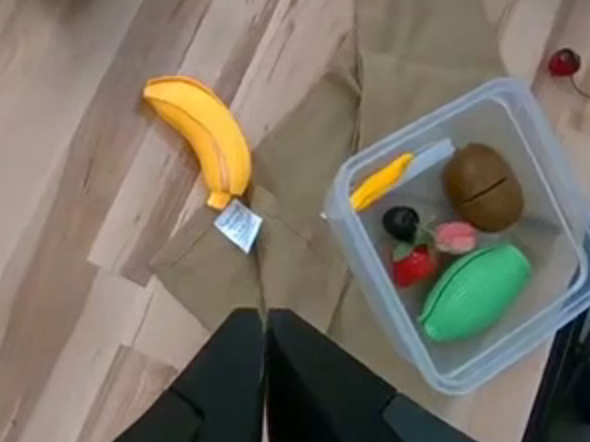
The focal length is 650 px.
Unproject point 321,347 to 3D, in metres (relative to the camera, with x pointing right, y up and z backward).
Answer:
(0.003, -0.017, -0.090)

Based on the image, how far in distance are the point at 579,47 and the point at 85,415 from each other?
1.665 feet

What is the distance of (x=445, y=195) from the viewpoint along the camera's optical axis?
513 mm

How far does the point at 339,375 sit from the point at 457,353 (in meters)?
0.42

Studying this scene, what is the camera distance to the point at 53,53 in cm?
42.1

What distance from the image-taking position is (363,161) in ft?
1.37

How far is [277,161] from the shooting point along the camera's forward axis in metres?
0.47

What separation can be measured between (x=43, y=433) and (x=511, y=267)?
339 millimetres

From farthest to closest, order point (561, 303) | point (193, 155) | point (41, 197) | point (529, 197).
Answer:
point (529, 197) → point (561, 303) → point (193, 155) → point (41, 197)

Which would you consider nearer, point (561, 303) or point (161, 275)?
point (161, 275)

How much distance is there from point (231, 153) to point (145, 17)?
0.12 metres

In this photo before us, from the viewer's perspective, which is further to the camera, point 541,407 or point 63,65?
point 541,407

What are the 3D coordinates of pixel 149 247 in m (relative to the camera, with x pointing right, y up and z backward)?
(-0.100, -0.018, -0.431)

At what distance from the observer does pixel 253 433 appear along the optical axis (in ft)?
0.21

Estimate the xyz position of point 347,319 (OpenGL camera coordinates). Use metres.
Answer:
(0.036, -0.071, -0.477)

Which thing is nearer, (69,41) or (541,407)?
(69,41)

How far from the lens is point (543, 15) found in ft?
1.92

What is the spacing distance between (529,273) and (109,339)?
301 millimetres

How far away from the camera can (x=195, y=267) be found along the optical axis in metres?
0.44

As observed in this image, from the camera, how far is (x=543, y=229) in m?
0.53

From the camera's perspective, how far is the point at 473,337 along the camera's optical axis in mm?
484

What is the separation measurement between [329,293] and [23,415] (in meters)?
0.22

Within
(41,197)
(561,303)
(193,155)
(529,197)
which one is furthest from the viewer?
(529,197)
